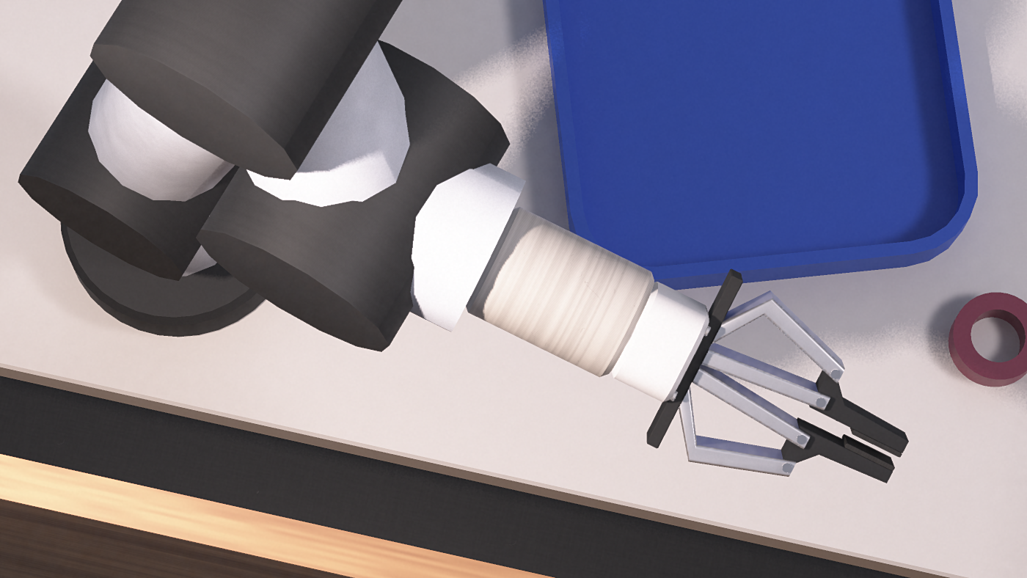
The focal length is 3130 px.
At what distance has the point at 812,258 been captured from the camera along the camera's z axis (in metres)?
1.829

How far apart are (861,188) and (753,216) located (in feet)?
0.220

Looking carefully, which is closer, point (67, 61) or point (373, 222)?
point (373, 222)

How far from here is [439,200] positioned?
1.424 metres

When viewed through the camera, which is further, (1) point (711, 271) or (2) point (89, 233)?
(1) point (711, 271)

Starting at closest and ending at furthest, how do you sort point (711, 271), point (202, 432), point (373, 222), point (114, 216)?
point (373, 222)
point (114, 216)
point (711, 271)
point (202, 432)

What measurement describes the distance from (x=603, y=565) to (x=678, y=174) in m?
0.663

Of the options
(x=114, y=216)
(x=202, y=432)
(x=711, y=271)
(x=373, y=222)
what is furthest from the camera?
(x=202, y=432)

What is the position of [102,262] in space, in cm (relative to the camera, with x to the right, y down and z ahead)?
(-23.9, -1.5, 181.6)

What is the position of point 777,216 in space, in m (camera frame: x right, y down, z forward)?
(0.157, -0.043, 1.863)

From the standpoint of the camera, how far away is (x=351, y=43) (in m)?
1.330

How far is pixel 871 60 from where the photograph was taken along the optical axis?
1.889 metres

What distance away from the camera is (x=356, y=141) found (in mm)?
1382

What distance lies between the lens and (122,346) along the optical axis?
183.9 cm

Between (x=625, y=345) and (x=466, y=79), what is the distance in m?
0.476

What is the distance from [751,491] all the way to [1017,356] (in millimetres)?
174

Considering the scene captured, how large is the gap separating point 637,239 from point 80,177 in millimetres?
374

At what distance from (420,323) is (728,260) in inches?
7.29

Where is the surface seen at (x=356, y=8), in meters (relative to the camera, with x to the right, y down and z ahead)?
(-0.066, -0.119, 1.327)

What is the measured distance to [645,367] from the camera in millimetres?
1441

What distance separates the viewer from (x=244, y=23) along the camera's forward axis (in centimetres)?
130.0

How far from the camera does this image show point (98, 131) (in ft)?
5.301

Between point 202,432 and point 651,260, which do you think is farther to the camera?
point 202,432
